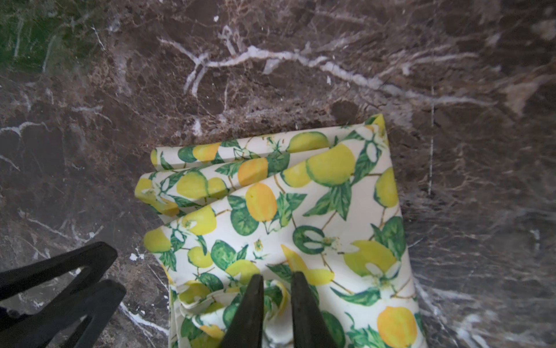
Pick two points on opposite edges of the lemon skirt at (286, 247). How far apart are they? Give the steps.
Actual size ≈ 16.5 cm
Opposite edges: (162, 266), (403, 230)
Size in pixels = √((403 − 162)² + (266 − 230)²) = 244 px
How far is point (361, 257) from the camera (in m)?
0.104
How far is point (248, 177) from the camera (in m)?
0.126
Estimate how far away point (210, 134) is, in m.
0.156
